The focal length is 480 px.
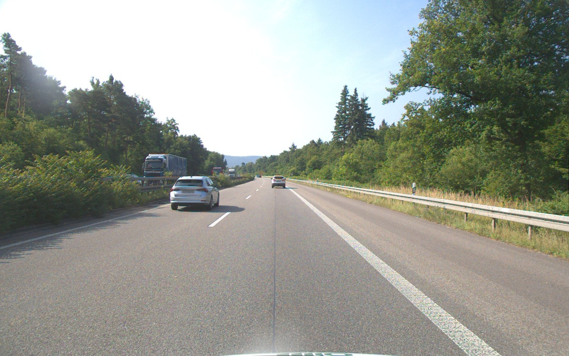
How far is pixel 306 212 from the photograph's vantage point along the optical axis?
2111cm

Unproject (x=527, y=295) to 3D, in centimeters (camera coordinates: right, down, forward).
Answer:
(322, 155, 646)

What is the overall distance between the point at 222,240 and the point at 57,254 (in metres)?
3.65

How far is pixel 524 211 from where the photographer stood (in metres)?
11.9

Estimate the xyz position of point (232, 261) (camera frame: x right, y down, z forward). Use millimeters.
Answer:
(-1032, 1502, 8765)

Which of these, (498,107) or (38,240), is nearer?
(38,240)

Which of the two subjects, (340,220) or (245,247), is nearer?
(245,247)

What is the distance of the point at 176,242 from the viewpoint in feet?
36.4

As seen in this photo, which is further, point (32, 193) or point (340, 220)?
point (340, 220)

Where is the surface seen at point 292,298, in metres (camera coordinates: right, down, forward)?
(0.05, 1.50, 6.14)

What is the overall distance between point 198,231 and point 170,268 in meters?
5.38

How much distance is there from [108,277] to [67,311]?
1.81 metres

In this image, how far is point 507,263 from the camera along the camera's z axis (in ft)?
29.4

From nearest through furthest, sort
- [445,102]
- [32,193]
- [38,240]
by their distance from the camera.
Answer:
[38,240]
[32,193]
[445,102]

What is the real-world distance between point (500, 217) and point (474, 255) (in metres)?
3.88

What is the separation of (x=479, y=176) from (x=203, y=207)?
37.2 metres

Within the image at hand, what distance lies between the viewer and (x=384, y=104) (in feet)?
124

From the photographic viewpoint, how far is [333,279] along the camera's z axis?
744 cm

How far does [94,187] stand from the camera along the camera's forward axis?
17.0 m

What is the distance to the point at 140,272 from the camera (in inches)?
299

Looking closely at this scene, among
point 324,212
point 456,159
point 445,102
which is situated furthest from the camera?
point 456,159

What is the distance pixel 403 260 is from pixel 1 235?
9.05 m

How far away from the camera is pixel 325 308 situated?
18.7 feet
